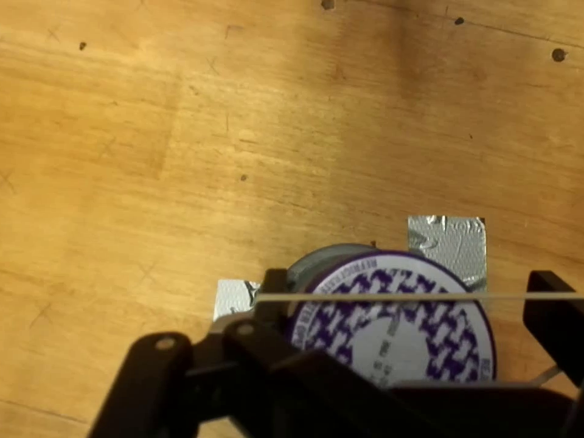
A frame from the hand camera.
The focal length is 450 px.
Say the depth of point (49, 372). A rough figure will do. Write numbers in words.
Eleven inches
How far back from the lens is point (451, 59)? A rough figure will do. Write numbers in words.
Eleven inches
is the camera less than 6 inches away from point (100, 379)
No
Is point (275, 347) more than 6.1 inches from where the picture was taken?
No
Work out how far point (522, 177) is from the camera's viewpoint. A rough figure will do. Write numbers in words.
Eleven inches
